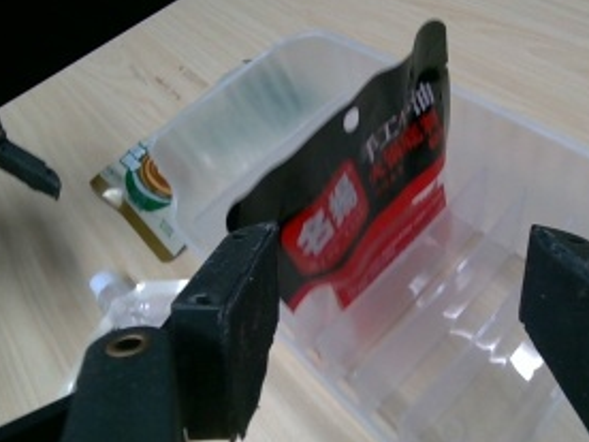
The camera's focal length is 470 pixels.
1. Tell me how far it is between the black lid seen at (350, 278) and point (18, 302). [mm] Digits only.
Black lid not found.
2. At which pixel can you see the bin, and how far away, in mm?
(585, 191), 192mm
3. how far away is the packet seen at (363, 199) from the camera in this shot
[mm] Digits only.
185
4. How do point (182, 317) and point (169, 291) compare, which is closer to the camera?
point (182, 317)
